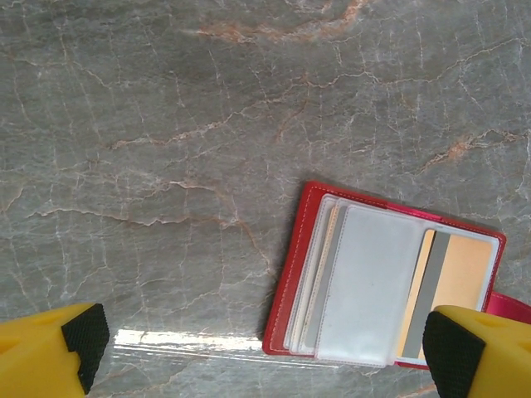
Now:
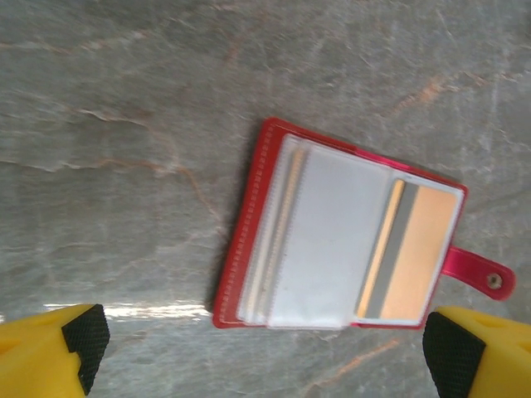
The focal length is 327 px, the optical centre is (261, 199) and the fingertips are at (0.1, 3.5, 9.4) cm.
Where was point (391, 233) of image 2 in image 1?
[425, 278]
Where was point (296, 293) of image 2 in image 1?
[339, 329]
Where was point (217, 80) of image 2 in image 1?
[268, 154]
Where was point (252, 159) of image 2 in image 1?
[297, 214]
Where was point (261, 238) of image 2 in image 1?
[304, 279]
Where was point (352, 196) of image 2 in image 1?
[384, 244]
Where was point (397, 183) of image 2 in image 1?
[427, 233]
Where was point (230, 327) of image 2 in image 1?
[277, 354]
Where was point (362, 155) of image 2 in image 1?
[394, 208]
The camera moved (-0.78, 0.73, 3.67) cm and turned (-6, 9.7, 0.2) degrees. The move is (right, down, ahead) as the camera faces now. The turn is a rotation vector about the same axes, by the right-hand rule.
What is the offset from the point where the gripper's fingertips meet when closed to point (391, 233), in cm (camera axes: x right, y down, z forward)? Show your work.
Same point in image 1: (425, 278)
Lens distortion: small
Without the rotation = (425, 278) rotated by (6, -9.7, -0.2) degrees = (358, 238)
Shift in x = 358 - 391 = -33 px
Pixels from centre = 358 - 261 = 97 px
Depth = (focal length * move right - pixels from centre * move ahead) / shift = (327 * (-0.78) - 97 * 3.67) / (-33) = (-255.06 - 355.99) / (-33) = -611.05 / (-33) = 18.5 cm
Right of the camera = (x - centre x) * depth / focal length = (391 - 261) * 18.5 / 327 = 7.4 cm
Down from the camera = (y - centre y) * depth / focal length = (233 - 199) * 18.5 / 327 = 1.9 cm
Offset = (right, down, depth) - fingertips = (7.4, 1.9, 18.5) - (0.1, 3.5, 9.4) = (7.3, -1.6, 9.1) cm
Between the fingers? no
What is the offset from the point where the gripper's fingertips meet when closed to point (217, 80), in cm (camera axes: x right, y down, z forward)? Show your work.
Same point in image 1: (268, 154)
Lens distortion: small
Without the rotation = (268, 154) rotated by (6, -9.7, -0.2) degrees = (212, 118)
Shift in y = 118 - 80 = 38 px
Pixels from centre = 118 - 199 = -81 px
Depth = (focal length * move down - pixels from centre * move ahead) / shift = (327 * 0.73 - (-81) * 3.67) / 38 = (238.71 - (-297.27)) / 38 = 535.98 / 38 = 14.1 cm
Right of the camera = (x - centre x) * depth / focal length = (217 - 261) * 14.1 / 327 = -1.9 cm
Down from the camera = (y - centre y) * depth / focal length = (80 - 199) * 14.1 / 327 = -5.1 cm
Offset = (right, down, depth) - fingertips = (-1.9, -5.1, 14.1) - (0.1, 3.5, 9.4) = (-2.0, -8.6, 4.7) cm
Between the fingers? no
